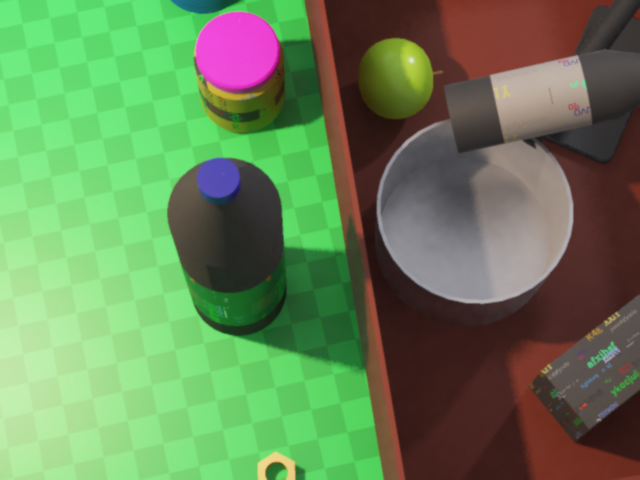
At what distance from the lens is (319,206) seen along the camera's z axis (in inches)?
52.06

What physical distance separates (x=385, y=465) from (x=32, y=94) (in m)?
0.49

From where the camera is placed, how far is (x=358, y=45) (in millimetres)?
1367

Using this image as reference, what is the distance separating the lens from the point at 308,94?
135.5 centimetres

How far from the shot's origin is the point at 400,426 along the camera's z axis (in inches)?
49.62

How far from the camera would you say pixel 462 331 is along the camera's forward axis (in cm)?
128.6

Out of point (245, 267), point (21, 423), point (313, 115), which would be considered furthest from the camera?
point (313, 115)

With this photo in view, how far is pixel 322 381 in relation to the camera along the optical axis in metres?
1.27

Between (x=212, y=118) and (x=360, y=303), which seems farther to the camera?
(x=212, y=118)

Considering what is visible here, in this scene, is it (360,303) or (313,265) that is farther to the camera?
(313,265)

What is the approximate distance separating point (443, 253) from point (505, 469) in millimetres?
204

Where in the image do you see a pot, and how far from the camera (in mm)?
(477, 215), 1314 mm

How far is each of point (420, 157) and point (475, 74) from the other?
0.388 feet

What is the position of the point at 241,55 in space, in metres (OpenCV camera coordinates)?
(-0.069, -0.163, 1.250)

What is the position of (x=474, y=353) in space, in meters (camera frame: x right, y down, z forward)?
(0.140, 0.103, 1.280)

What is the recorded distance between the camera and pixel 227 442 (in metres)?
1.26

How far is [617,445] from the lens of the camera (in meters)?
1.26

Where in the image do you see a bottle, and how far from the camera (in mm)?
[230,244], 1047 mm

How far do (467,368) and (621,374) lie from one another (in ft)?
0.47
